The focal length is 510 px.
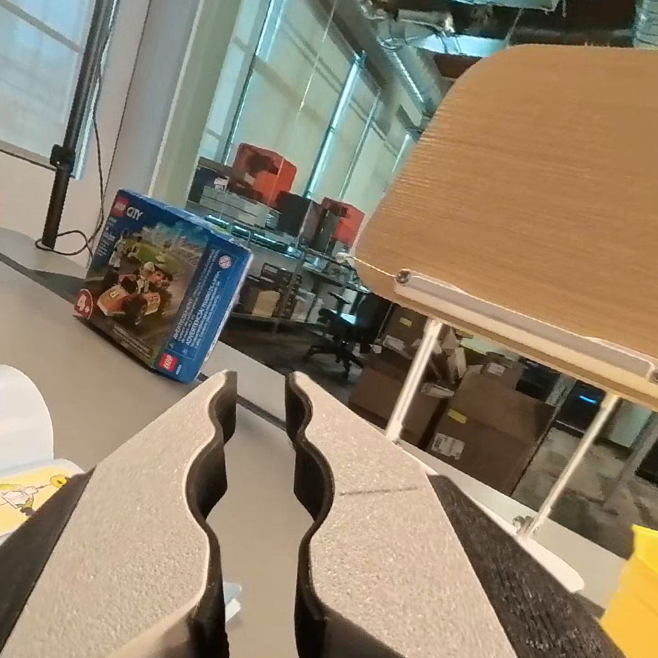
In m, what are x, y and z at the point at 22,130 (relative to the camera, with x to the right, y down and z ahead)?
(-1.872, -1.165, 3.129)

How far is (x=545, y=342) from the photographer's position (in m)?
0.376

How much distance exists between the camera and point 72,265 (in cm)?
82.3

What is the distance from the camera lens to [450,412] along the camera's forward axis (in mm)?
2824

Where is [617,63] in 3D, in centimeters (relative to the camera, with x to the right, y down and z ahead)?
(20.8, -18.7, 45.6)

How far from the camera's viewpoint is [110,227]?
552 millimetres

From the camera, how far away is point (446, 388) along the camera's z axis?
3011 millimetres

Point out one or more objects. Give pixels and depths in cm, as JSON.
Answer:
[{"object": "tilted wooden board", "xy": [608, 236], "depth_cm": 40.1}]

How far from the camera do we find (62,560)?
0.068m

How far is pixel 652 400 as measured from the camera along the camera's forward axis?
1.129 feet

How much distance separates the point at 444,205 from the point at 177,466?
0.417 meters

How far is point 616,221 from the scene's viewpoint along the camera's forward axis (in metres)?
0.403
